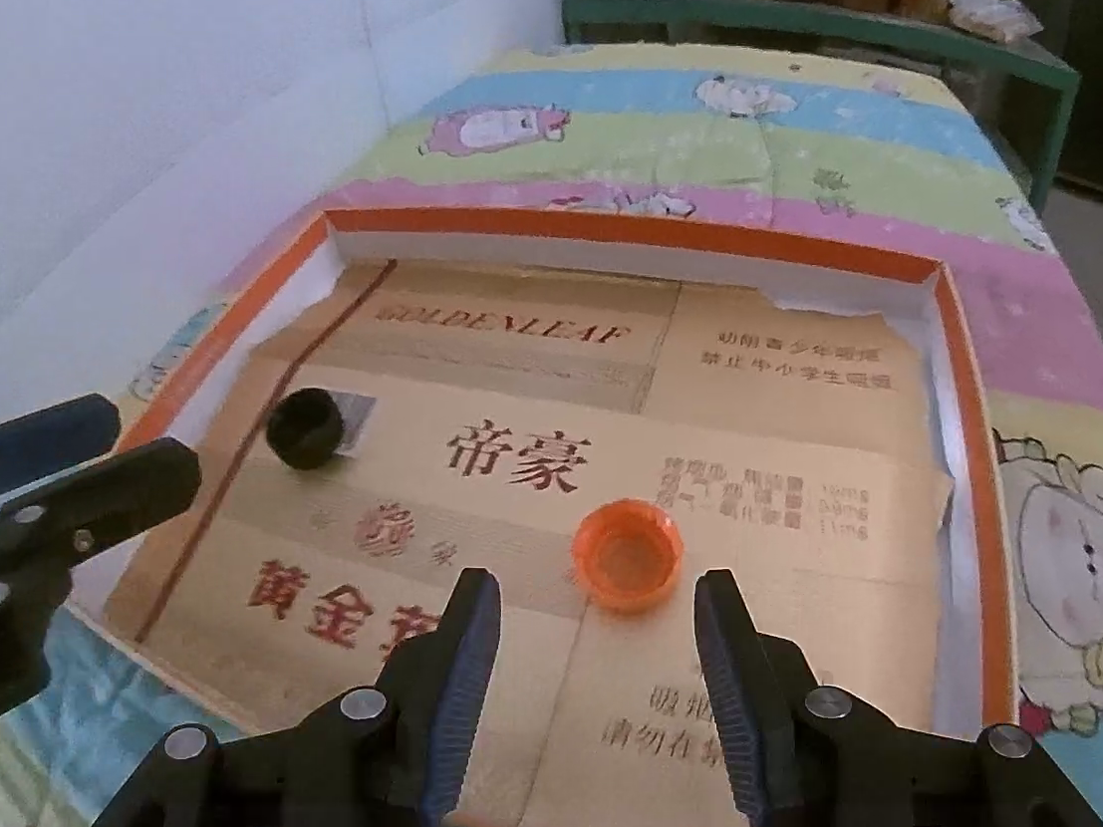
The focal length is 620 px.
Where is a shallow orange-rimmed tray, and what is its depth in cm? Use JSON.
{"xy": [634, 228], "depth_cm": 25.3}
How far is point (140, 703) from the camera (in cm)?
14.8
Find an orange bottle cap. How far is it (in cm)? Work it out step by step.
Position in the image: (626, 559)
Edge pixels: (627, 499), (627, 616)
Apparent span = 616 - 499 = 117 px
True span ≈ 3.3 cm
Distance from the camera = focal length · true span / apparent span = 620 · 3.3 / 117 = 17.5 cm
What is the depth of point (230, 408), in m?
0.23
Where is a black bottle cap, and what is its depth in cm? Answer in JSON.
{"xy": [307, 429], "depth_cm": 20.4}
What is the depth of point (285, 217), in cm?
37.3
